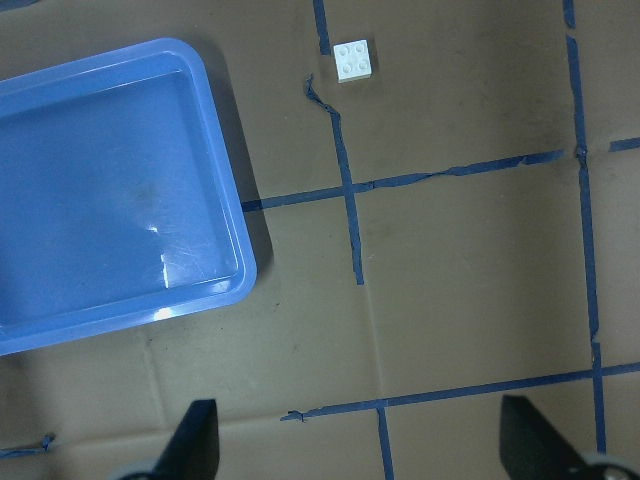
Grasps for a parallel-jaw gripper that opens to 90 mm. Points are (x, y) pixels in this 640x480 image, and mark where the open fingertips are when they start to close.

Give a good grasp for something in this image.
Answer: [[325, 69], [379, 57]]

